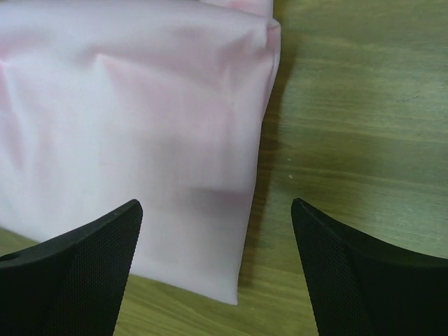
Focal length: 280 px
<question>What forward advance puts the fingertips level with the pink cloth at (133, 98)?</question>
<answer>6.9cm.</answer>
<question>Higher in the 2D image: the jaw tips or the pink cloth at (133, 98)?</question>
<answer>The pink cloth at (133, 98).</answer>
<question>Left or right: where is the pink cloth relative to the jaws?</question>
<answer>Left.</answer>
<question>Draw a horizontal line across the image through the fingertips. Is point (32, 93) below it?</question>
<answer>No.</answer>
